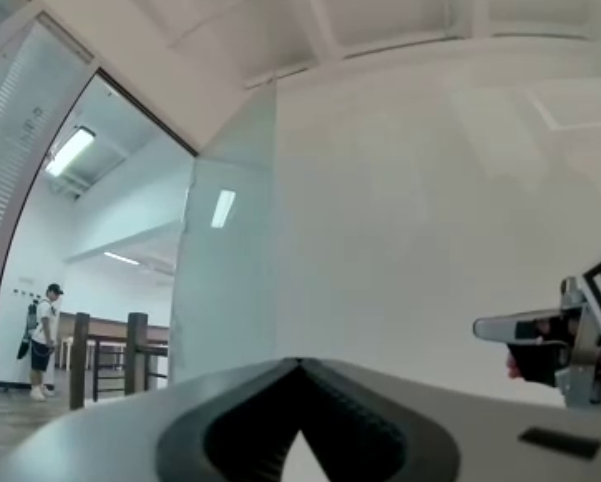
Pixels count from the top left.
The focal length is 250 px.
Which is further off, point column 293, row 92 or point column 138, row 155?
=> point column 138, row 155
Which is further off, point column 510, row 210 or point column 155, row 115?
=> point column 155, row 115
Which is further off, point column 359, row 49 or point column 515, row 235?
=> point column 359, row 49
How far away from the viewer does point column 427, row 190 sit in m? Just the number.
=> 1.30
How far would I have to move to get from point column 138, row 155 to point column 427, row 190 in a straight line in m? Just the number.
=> 3.59
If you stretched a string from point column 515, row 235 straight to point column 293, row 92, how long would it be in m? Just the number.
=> 2.08
